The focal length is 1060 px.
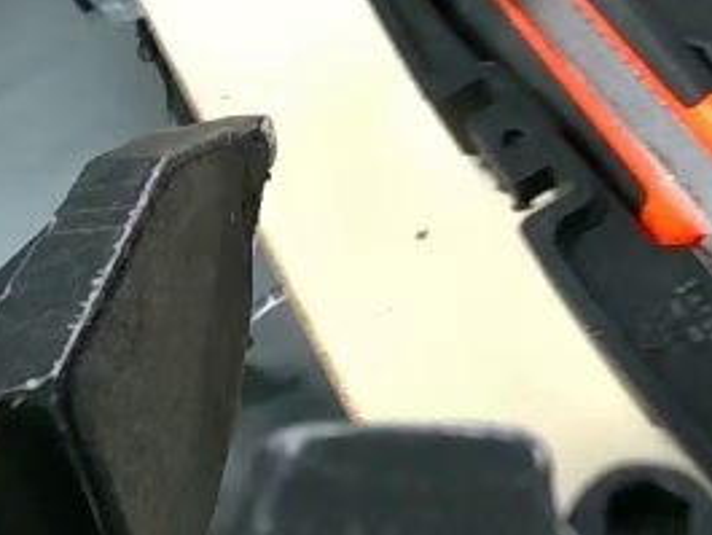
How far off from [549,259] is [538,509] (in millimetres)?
152

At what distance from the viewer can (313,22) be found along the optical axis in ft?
0.897

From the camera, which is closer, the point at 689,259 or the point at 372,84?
the point at 689,259

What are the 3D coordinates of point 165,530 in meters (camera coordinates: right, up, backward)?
(-0.012, -0.017, -0.075)

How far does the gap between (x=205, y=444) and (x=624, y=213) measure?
0.137 m

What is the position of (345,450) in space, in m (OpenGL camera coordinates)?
(0.000, -0.009, -0.053)

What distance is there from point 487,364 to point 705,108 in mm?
68

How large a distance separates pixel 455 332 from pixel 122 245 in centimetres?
15.7

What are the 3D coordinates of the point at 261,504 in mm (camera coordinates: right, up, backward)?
(-4, -11, -52)

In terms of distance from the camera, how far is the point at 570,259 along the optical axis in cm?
20.0

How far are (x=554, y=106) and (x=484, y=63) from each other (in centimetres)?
1.9

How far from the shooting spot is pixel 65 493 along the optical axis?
0.066 metres

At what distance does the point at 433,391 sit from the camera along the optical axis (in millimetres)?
219

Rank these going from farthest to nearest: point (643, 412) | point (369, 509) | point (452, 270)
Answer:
1. point (452, 270)
2. point (643, 412)
3. point (369, 509)

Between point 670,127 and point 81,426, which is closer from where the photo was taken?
point 81,426

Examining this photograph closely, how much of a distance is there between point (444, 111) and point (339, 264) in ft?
0.135

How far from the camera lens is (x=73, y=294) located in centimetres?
6.7

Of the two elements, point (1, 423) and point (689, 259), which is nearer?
point (1, 423)

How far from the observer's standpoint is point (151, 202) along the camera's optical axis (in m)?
0.075

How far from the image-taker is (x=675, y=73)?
0.697 feet

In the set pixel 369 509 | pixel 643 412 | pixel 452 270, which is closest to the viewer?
pixel 369 509

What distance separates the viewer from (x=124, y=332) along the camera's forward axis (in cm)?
7.0

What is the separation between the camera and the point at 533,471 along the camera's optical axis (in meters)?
0.051
